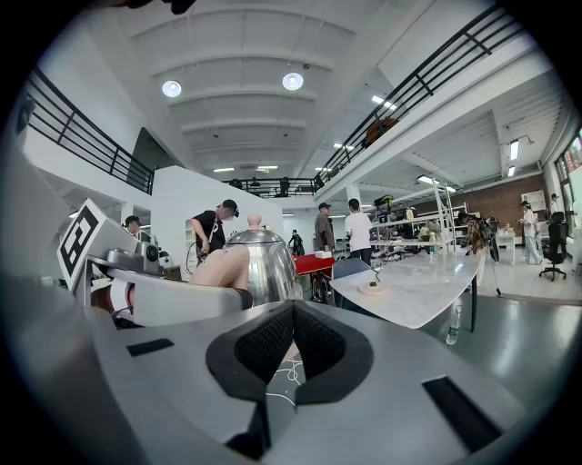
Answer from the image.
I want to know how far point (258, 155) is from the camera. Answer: 7.21 m
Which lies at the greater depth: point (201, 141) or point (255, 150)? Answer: Point (255, 150)
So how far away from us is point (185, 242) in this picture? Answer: 2.55 m
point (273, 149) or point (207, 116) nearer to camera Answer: Point (207, 116)
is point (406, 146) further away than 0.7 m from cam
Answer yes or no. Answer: Yes
